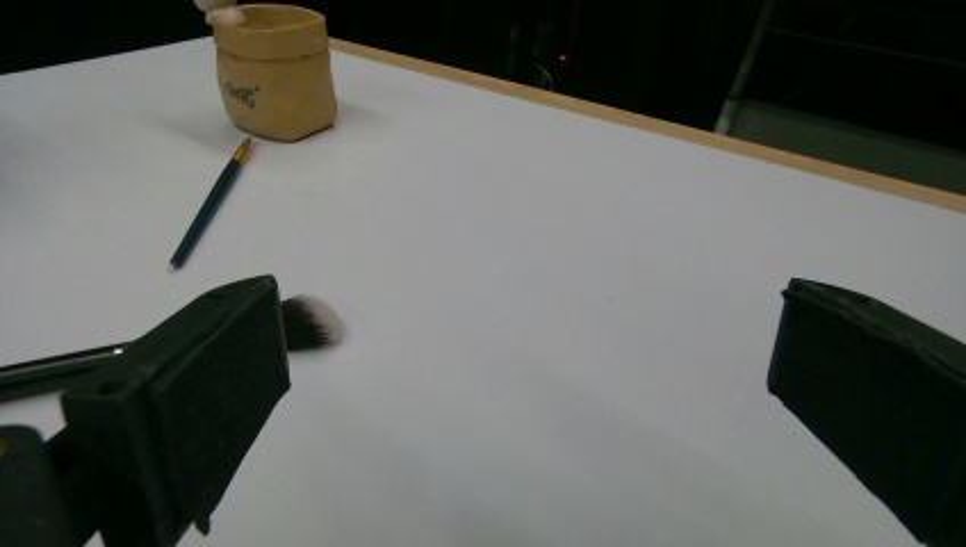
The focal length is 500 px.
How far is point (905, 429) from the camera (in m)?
0.067
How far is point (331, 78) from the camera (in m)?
0.366
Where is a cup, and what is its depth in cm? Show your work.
Pixel: (276, 87)
Edge pixels: (220, 79), (328, 65)
Span in pixels = sqrt((328 - 220)^2 + (79 - 65)^2) = 109 px
Physical span ≈ 7.6 cm
Depth = focal length * physical span / span in pixels = 500 * 7.6 / 109 = 34.9 cm
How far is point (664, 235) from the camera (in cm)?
28.4
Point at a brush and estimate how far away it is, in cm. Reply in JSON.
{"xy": [48, 374], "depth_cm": 17.6}
